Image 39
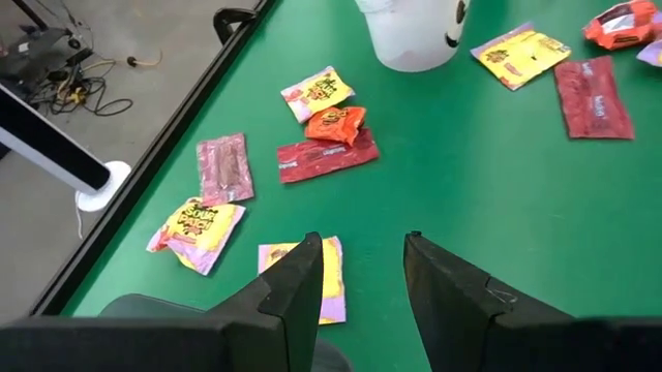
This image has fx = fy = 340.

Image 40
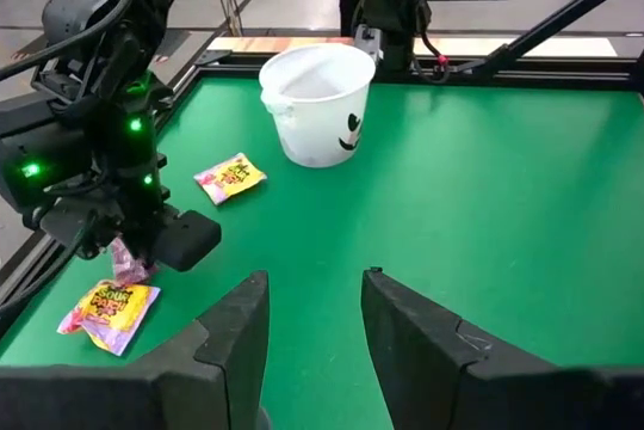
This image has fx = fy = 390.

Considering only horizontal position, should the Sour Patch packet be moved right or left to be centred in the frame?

right

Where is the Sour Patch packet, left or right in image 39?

left

